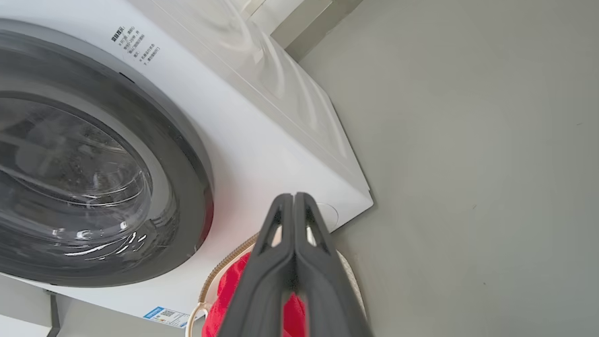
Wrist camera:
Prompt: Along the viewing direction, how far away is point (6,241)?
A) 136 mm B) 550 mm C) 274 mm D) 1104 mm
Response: B) 550 mm

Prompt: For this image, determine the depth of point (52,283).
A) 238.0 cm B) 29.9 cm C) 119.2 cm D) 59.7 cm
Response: D) 59.7 cm

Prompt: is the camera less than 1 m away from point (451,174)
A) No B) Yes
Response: B) Yes

